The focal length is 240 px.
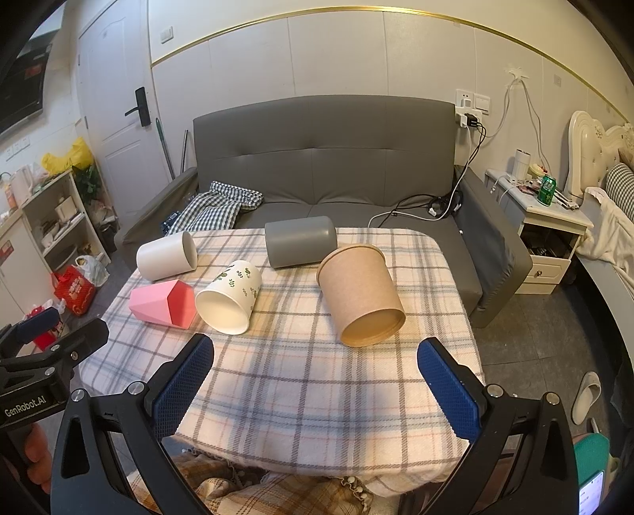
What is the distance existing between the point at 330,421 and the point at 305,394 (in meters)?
0.039

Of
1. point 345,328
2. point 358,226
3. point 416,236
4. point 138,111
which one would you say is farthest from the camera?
point 138,111

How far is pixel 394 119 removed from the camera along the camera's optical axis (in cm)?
76.3

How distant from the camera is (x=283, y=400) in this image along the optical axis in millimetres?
222

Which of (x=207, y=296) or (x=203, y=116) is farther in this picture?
(x=203, y=116)

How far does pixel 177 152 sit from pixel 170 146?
6.9cm

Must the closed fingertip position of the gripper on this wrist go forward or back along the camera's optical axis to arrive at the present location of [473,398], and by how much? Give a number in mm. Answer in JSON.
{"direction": "back", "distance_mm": 70}

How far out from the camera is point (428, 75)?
27.06 inches

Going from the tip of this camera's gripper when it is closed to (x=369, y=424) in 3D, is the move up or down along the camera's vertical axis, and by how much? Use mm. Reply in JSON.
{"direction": "down", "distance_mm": 115}

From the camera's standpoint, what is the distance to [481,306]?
23.42 inches

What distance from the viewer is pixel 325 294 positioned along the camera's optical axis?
0.899 feet

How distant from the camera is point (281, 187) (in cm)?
99.5

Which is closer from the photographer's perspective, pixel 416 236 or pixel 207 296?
pixel 207 296

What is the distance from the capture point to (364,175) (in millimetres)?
900

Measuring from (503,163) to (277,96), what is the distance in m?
1.092

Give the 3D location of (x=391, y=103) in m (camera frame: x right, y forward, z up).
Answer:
(0.277, 0.730, 0.605)

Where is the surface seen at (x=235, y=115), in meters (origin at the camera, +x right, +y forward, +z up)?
(-0.348, 0.865, 0.646)

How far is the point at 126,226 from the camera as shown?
0.751m

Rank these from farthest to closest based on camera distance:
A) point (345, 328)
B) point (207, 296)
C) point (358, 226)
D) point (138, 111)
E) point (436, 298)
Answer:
point (138, 111)
point (358, 226)
point (436, 298)
point (207, 296)
point (345, 328)

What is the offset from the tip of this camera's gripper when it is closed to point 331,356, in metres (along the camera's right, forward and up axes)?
(0.016, 0.130, -0.064)

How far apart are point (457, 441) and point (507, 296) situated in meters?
0.553

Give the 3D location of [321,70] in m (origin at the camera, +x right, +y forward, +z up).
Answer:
(0.022, 0.770, 0.806)

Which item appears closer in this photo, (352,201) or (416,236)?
(416,236)

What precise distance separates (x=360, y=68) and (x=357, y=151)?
377 mm

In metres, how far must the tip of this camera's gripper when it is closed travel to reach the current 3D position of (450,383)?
0.075

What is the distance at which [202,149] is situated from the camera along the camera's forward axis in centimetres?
96.6

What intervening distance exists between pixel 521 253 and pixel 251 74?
47.42 inches
